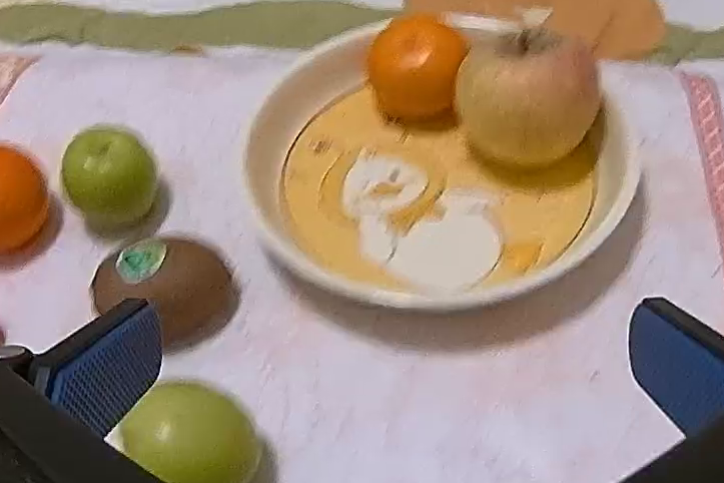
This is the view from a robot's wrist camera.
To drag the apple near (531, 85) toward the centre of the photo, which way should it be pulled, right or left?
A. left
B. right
A
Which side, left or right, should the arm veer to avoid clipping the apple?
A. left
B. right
A
